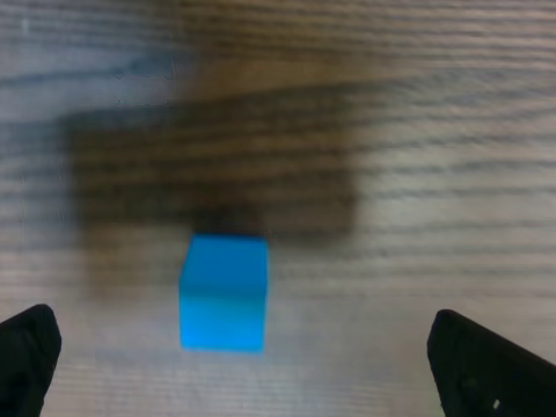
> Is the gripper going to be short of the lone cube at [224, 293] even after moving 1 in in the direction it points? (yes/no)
no
